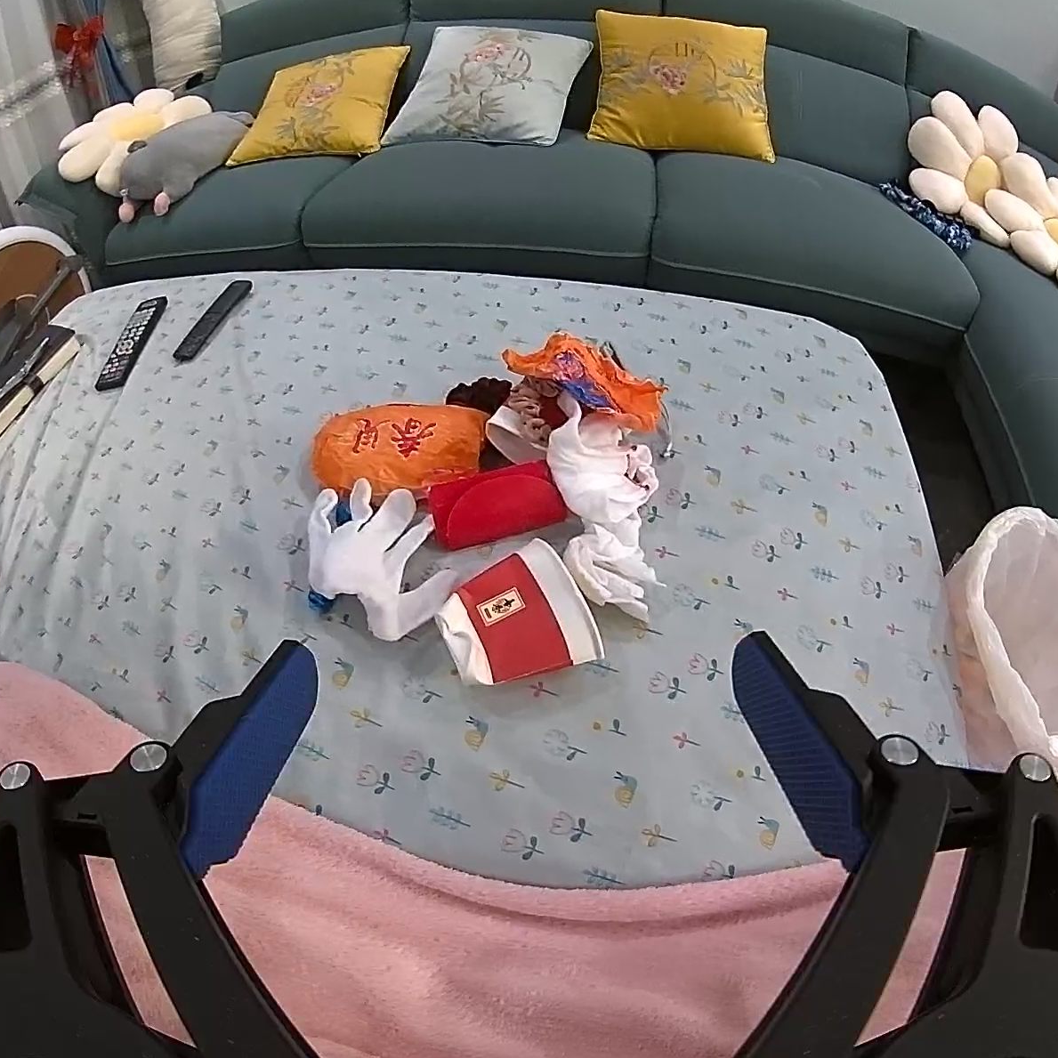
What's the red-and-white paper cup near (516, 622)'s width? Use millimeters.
87 mm.
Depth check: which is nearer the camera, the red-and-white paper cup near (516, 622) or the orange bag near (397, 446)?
The red-and-white paper cup.
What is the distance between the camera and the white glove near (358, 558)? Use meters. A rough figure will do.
0.35 m.
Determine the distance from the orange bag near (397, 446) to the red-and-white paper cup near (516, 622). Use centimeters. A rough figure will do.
17 cm.
